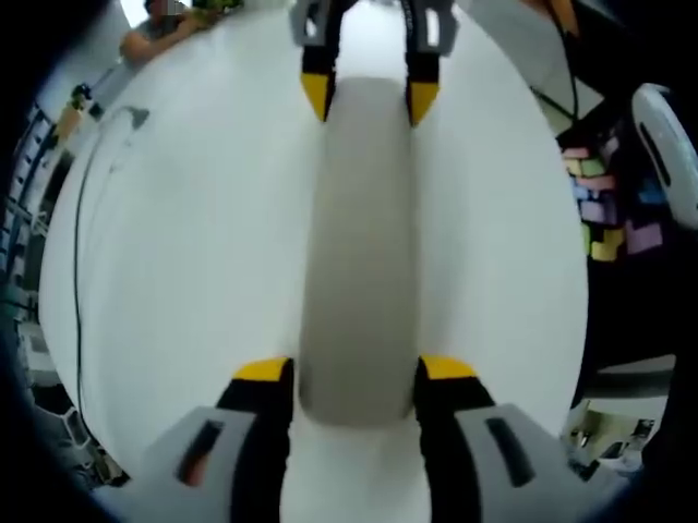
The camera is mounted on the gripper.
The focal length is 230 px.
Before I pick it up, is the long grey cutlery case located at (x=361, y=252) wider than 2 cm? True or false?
true

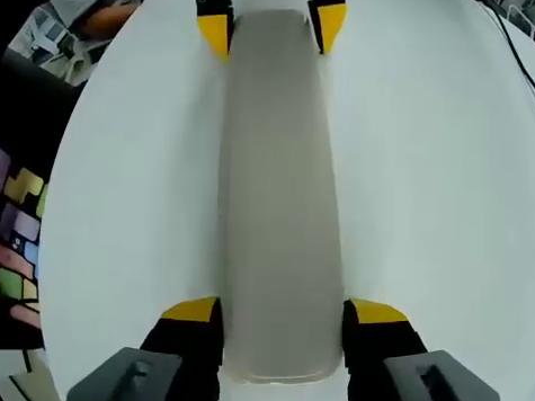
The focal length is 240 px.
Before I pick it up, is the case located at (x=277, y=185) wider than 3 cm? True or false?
true

